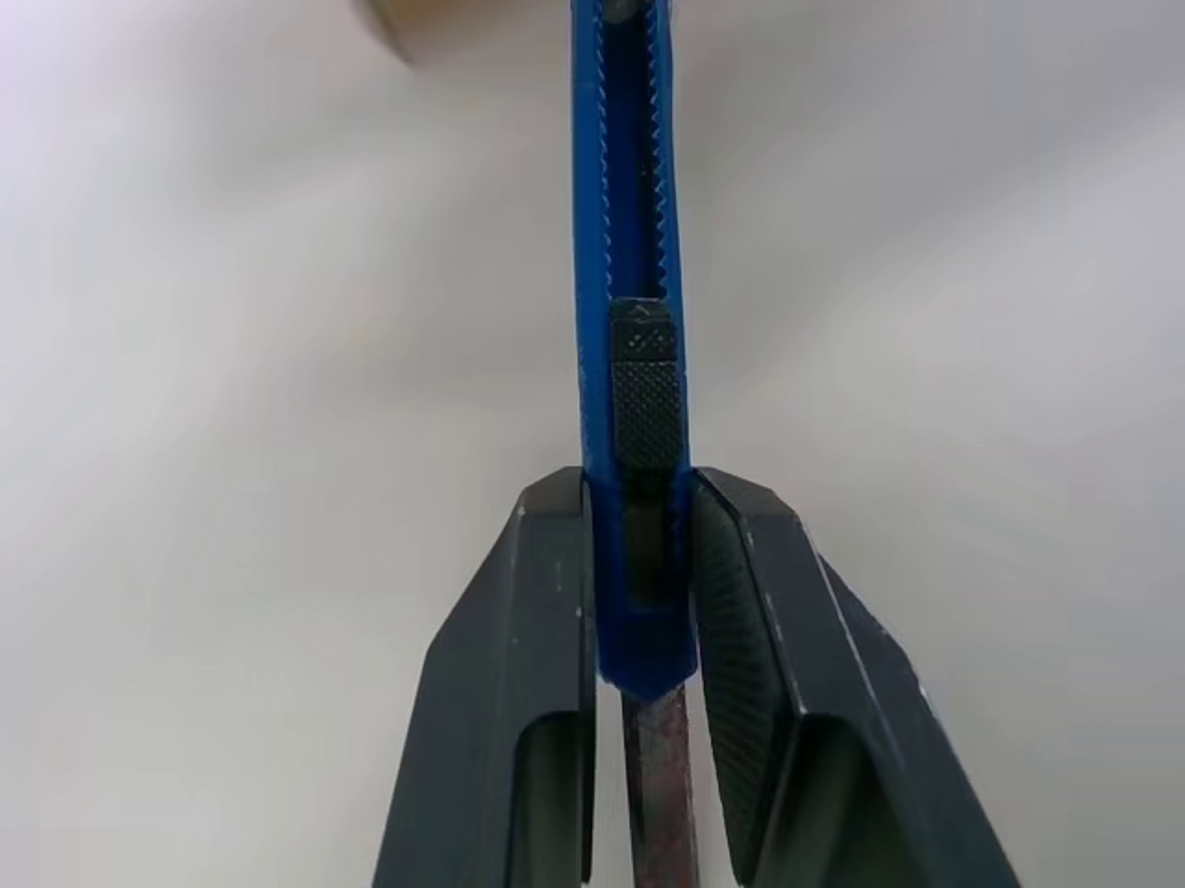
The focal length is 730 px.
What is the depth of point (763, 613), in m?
0.065
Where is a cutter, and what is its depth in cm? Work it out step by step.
Location: (626, 221)
Edge pixels: (579, 352), (684, 347)
Apparent size = sqrt((684 - 579)^2 + (352 - 347)^2) = 105 px
Real size ≈ 1.4 cm
Depth = focal length * real size / apparent size = 730 * 1.4 / 105 = 9.7 cm
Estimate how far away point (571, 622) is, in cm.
6.4
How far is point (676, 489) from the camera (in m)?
0.091
